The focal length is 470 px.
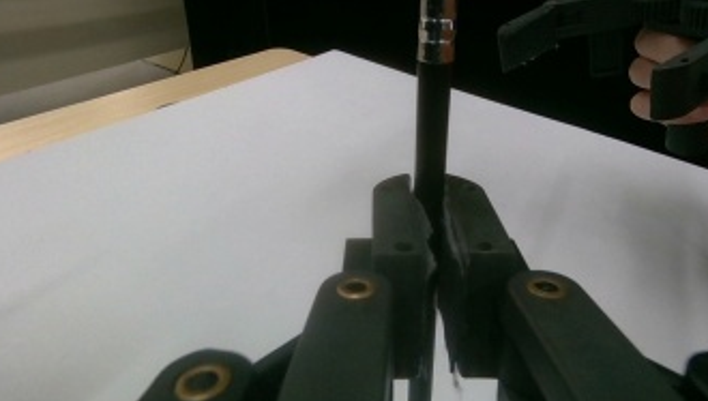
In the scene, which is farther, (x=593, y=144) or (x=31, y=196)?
(x=593, y=144)

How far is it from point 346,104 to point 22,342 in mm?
358

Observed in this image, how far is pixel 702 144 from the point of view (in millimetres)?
264

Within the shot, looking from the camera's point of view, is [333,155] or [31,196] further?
[333,155]

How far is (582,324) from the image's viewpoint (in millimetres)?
62

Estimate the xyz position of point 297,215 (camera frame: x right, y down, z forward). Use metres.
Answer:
(-0.041, 0.011, 0.341)

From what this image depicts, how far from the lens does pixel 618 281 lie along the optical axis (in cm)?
31.1

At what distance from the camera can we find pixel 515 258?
2.98 inches

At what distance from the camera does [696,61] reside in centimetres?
16.2

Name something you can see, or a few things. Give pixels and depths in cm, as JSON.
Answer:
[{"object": "slim black brush", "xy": [432, 114], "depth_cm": 8.9}]

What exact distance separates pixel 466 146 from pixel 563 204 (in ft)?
0.360

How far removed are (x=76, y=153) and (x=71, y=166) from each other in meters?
0.020

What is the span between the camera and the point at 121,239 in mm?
307

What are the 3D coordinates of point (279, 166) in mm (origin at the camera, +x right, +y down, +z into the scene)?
(-61, -29, 393)

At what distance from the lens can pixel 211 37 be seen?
137.6 centimetres

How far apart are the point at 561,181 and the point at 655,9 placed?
0.675 feet

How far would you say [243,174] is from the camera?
378mm

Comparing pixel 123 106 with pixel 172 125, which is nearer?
pixel 172 125
